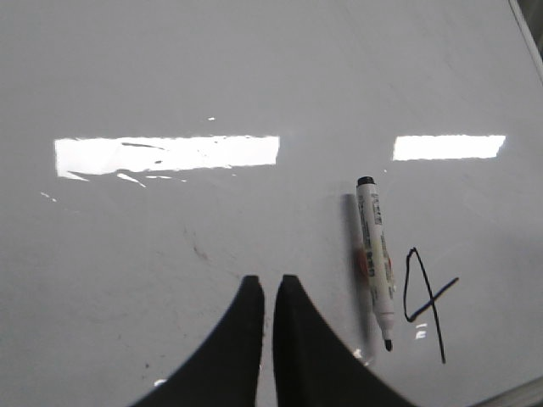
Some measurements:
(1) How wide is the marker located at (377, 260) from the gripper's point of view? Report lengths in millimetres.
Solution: 16 millimetres.
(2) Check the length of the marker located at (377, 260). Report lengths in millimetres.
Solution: 128 millimetres.
